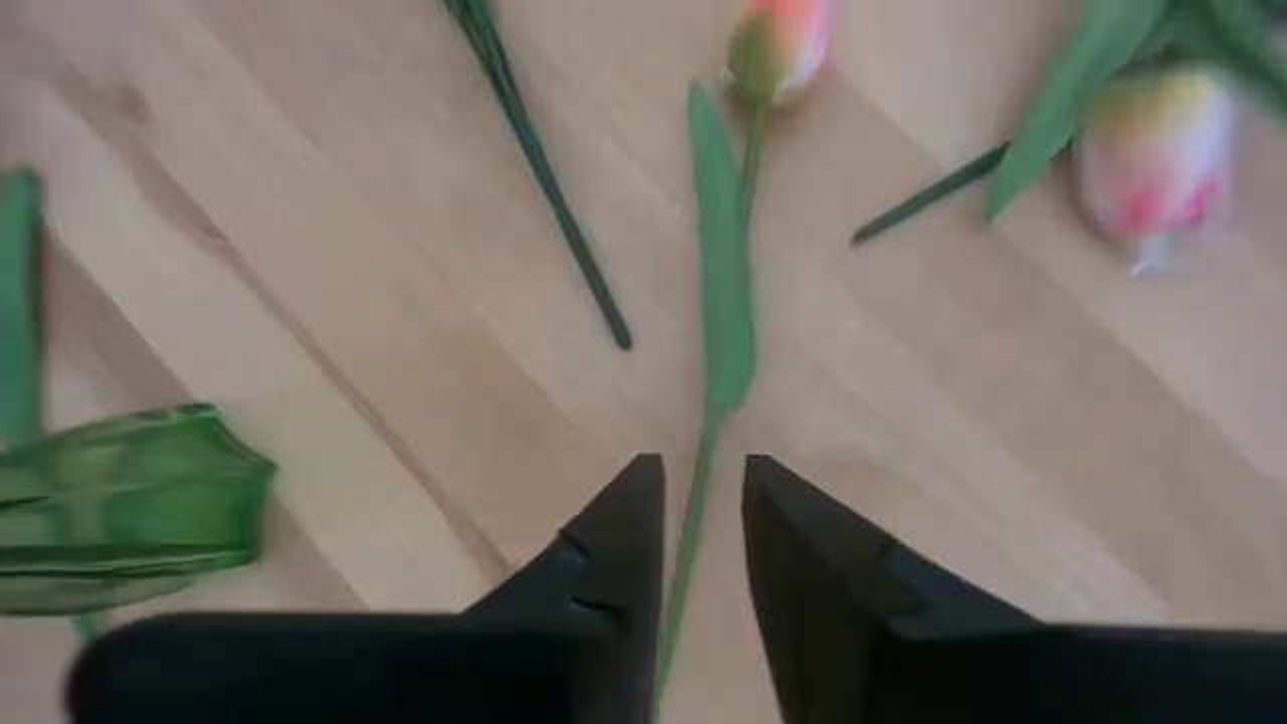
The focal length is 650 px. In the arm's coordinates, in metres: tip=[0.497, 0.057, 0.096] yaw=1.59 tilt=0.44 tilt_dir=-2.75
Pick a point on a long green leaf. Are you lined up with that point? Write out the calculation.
Long green leaf: pixel (1100, 49)
Where the gripper would land: (733, 438)
Gap right in the image: about 0.103 m
Gap up in the image: about 0.110 m
Image right, in the arm's axes = (cos(yaw), sin(yaw)) = (cos(1.59), sin(1.59)) = (-0.019, 1.000)
Image up, in the arm's axes = (-sin(yaw), cos(yaw)) = (-1.000, -0.019)
Move = gap right * image right + gap up * image up = 0.103 * (-0.019, 1.000) + 0.110 * (-1.000, -0.019) = (-0.112, 0.101) m
Goal = tip + move = (0.497, 0.057) + (-0.112, 0.101) = (0.385, 0.158) m
Length of the move = sqrt((-0.112)^2 + 0.101^2) = 0.151 m
Lined up (within 0.02 m)? 0.151 >= 0.02, so no
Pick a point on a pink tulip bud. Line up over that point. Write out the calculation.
Pink tulip bud: pixel (1155, 143)
Where the gripper would land: (733, 438)
Gap right in the image: about 0.113 m
Gap up in the image: about 0.080 m
Image right, in the arm's axes = (cos(yaw), sin(yaw)) = (cos(1.59), sin(1.59)) = (-0.019, 1.000)
Image up, in the arm's axes = (-sin(yaw), cos(yaw)) = (-1.000, -0.019)
Move = gap right * image right + gap up * image up = 0.113 * (-0.019, 1.000) + 0.080 * (-1.000, -0.019) = (-0.082, 0.111) m
Goal = tip + move = (0.497, 0.057) + (-0.082, 0.111) = (0.415, 0.168) m
Length of the move = sqrt((-0.082)^2 + 0.111^2) = 0.138 m
Lined up before moving (within 0.02 m)? 0.138 >= 0.02, so no
